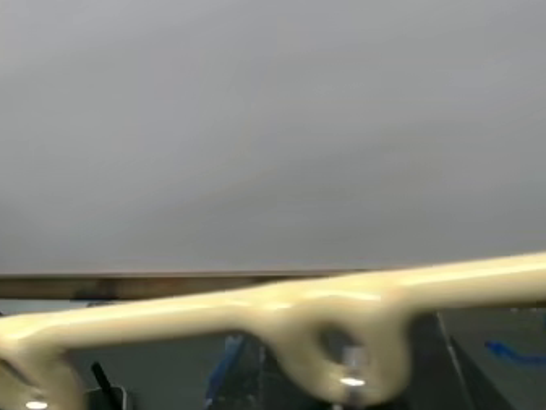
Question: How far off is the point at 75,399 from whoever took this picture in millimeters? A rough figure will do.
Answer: 78

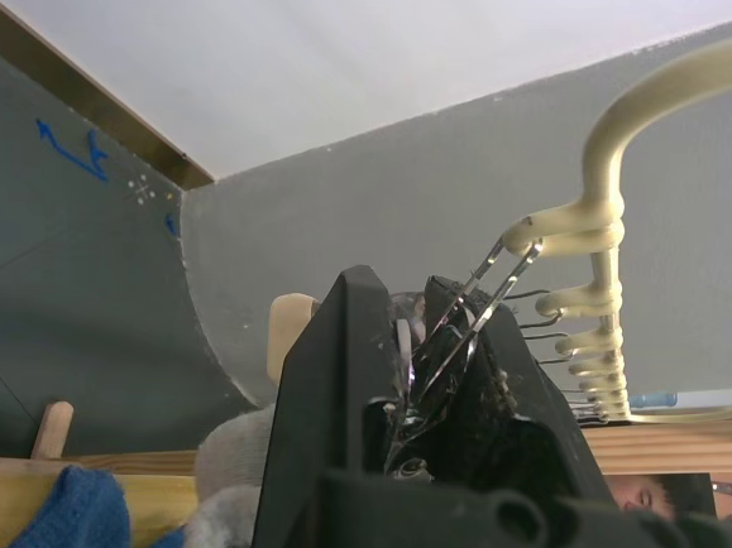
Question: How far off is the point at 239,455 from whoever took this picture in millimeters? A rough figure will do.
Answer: 94

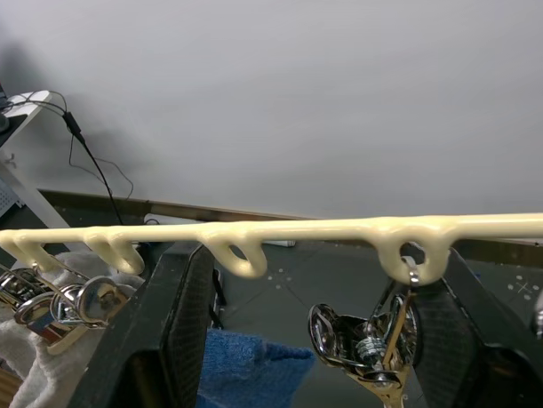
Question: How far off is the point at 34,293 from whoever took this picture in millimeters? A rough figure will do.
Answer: 121

